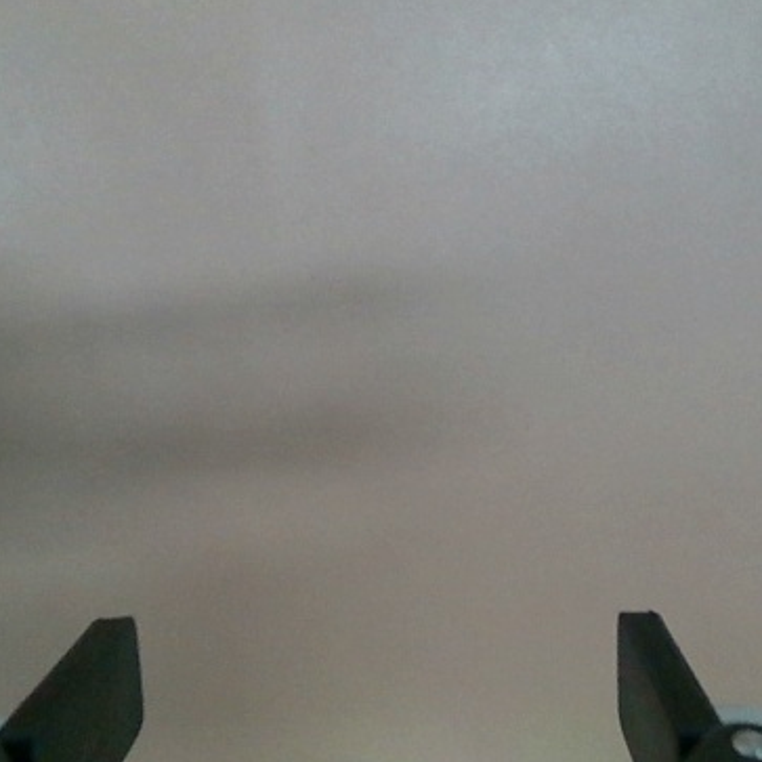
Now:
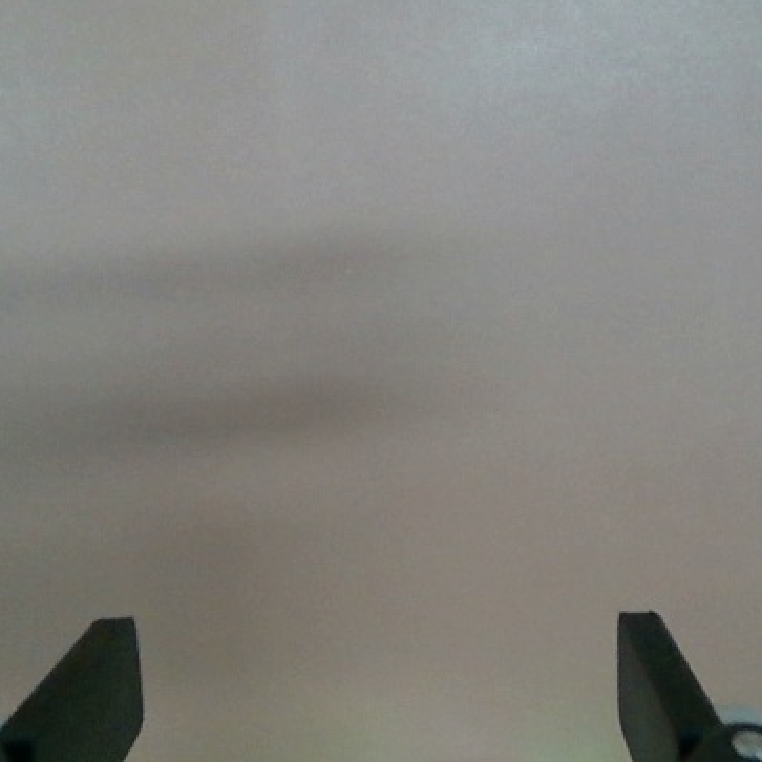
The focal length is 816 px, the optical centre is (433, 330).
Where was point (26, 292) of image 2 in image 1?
[31, 333]
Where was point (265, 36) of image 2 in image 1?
[259, 84]
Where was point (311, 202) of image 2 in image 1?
[306, 241]
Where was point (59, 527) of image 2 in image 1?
[63, 563]
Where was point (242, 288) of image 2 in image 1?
[240, 326]
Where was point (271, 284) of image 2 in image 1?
[268, 321]
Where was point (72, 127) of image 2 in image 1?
[75, 173]
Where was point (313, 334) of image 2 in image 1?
[310, 369]
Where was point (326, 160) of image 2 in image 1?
[319, 201]
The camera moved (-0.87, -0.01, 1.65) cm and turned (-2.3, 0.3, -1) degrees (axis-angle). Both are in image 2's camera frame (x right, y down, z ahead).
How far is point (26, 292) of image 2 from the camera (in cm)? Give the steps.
Match in image 1: (31, 333)
Lens distortion: small
Corrected for the turn = (31, 333) rotated by (2.3, -0.3, 1) degrees = (26, 293)
Parallax in y = 293 − 292 = 1 px, too small to triangulate
Estimated depth ≈ 57.9 cm
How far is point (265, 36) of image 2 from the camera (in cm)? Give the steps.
Match in image 1: (259, 84)
Lens distortion: small
Corrected for the turn = (259, 84) rotated by (2.3, -0.3, 1) degrees = (257, 44)
Parallax in x = 257 − 265 = -8 px, too small to triangulate
Estimated depth ≈ 53.4 cm
